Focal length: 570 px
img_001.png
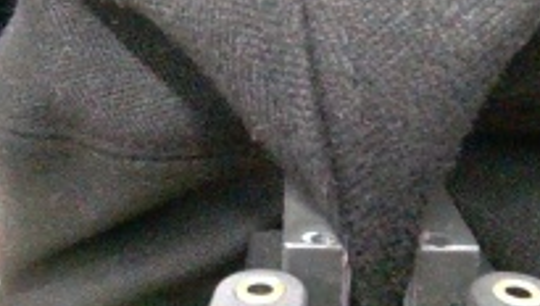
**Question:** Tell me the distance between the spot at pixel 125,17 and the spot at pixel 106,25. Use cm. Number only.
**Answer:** 0.4

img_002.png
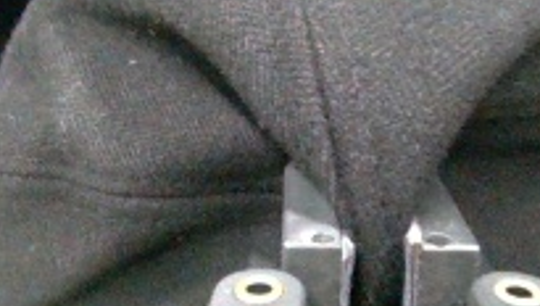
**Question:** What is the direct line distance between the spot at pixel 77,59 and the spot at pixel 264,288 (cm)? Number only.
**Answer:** 5.6

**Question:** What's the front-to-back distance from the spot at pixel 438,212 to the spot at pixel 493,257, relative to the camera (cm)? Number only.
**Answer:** 2.7

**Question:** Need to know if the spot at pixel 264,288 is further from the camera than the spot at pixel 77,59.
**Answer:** nope

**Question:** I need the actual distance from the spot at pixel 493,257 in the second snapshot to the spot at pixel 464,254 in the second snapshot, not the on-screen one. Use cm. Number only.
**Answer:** 4.1

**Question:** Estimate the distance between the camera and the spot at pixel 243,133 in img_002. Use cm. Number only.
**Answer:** 10.0

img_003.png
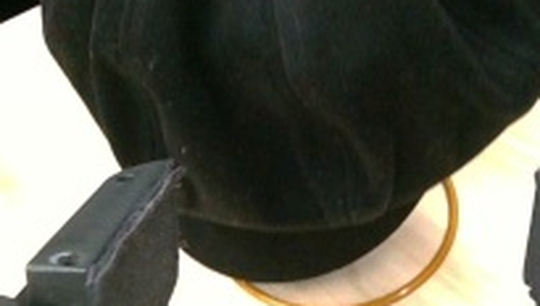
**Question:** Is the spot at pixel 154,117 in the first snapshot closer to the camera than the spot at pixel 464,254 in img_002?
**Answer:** nope

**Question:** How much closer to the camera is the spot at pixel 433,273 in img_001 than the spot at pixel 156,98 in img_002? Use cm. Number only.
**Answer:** 2.3

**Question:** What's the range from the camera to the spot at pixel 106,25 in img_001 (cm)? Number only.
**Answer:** 10.5

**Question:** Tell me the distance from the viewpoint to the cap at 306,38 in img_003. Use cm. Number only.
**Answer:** 17.1

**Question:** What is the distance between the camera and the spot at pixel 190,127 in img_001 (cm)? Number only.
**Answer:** 10.5

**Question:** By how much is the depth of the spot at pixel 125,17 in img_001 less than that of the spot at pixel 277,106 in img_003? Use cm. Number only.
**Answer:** 8.4

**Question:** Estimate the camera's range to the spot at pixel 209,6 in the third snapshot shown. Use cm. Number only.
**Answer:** 17.8

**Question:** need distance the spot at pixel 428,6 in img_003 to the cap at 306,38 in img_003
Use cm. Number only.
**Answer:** 3.8

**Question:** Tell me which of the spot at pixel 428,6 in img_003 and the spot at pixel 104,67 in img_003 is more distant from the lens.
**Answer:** spot at pixel 104,67 in img_003

